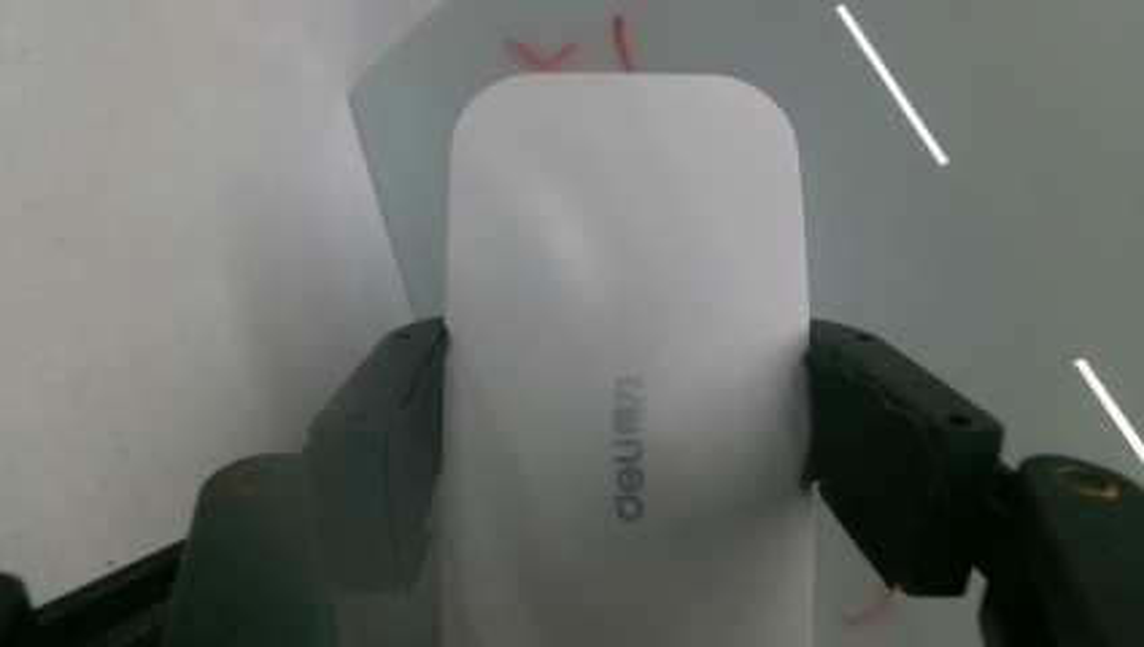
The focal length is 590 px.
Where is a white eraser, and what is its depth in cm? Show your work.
Position in the image: (630, 527)
Opposite edges: (449, 361), (799, 361)
Apparent size = 799 − 449 = 350 px
Physical size ≈ 5.0 cm
Depth = focal length × physical size / apparent size = 590 × 5.0 / 350 = 8.4 cm
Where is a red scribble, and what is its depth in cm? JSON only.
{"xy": [522, 52], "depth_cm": 15.3}
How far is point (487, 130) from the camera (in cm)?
9.5
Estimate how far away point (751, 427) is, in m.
0.08
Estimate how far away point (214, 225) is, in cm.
14.7
